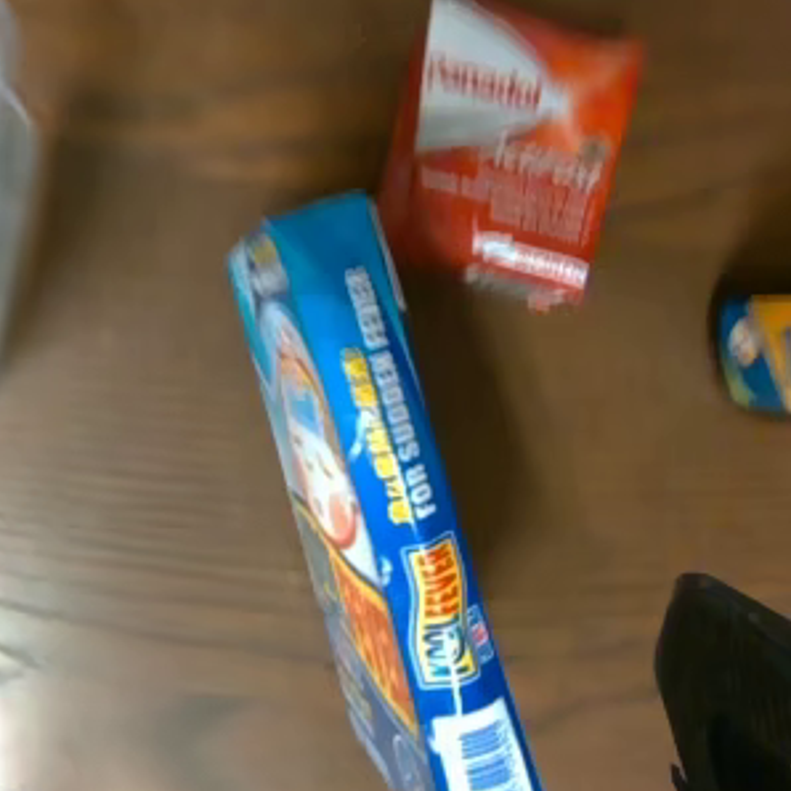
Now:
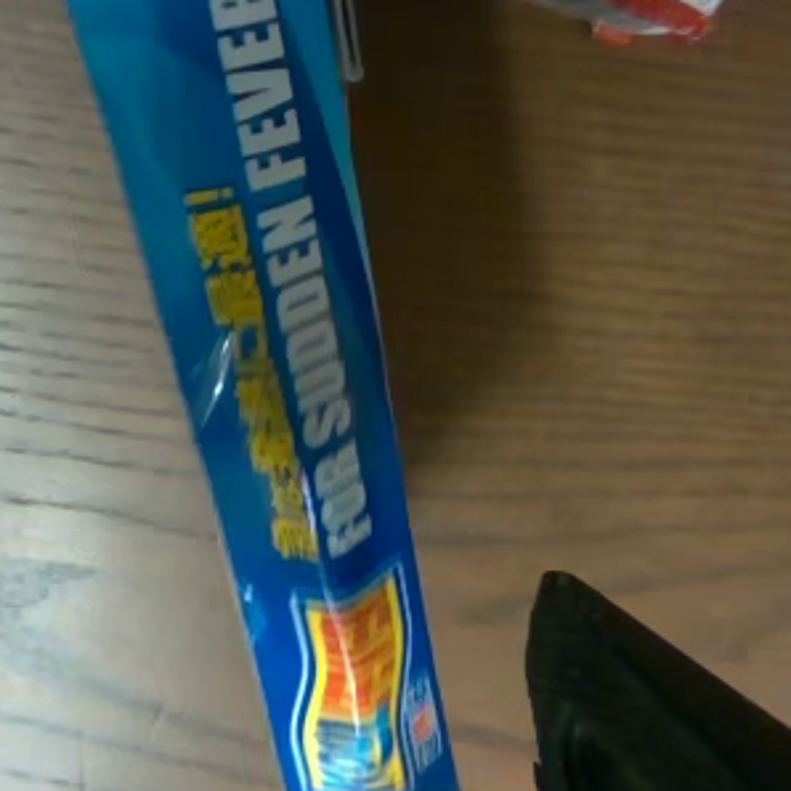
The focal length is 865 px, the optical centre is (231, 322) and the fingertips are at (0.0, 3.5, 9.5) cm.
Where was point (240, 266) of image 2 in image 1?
[366, 381]
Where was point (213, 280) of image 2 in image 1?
[355, 388]
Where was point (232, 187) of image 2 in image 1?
[360, 347]
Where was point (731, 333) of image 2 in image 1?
[659, 488]
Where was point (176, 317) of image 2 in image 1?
[335, 409]
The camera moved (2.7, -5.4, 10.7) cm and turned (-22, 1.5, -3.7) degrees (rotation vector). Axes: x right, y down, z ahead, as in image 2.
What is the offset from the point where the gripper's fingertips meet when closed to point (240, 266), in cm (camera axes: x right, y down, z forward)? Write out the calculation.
Match in image 1: (366, 381)
Lens distortion: small
Corrected for the turn = (366, 381) rotated by (22, -1.5, 3.7) degrees = (355, 48)
Shift in y = 48 − 266 = -218 px
Pixels from centre = 48 − 322 = -274 px
Depth = (focal length × move down − pixels from centre × move ahead) ÷ shift = (865 × (-5.4) − (-274) × 10.7) ÷ (-218) = (-4671 − (-2931.8)) ÷ (-218) = -1739.2 ÷ (-218) = 8.0 cm
Right of the camera = (x − centre x) × depth ÷ focal length = (240 − 231) × 8.0 ÷ 865 = 0.1 cm
Down from the camera = (y − centre y) × depth ÷ focal length = (266 − 322) × 8.0 ÷ 865 = -0.5 cm
Offset = (right, down, depth) − fingertips = (0.1, -0.5, 8.0) − (0.0, 3.5, 9.5) = (0.1, -4.0, -1.5) cm
If I closed now, would that point be between the fingertips? no
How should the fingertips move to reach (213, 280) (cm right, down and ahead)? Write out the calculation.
Match in image 1: (355, 388)
Lens distortion: small
Corrected for the turn = (355, 388) rotated by (22, -1.5, 3.7) degrees = (343, 55)
Shift in y = 55 − 280 = -225 px
Pixels from centre = 55 − 322 = -267 px
Depth = (focal length × move down − pixels from centre × move ahead) ÷ shift = (865 × (-5.4) − (-267) × 10.7) ÷ (-225) = (-4671 − (-2856.9)) ÷ (-225) = -1814.1 ÷ (-225) = 8.1 cm
Right of the camera = (x − centre x) × depth ÷ focal length = (213 − 231) × 8.1 ÷ 865 = -0.2 cm
Down from the camera = (y − centre y) × depth ÷ focal length = (280 − 322) × 8.1 ÷ 865 = -0.4 cm
Offset = (right, down, depth) − fingertips = (-0.2, -0.4, 8.1) − (0.0, 3.5, 9.5) = (-0.2, -3.9, -1.4) cm
If I closed now, would that point be between the fingertips? no
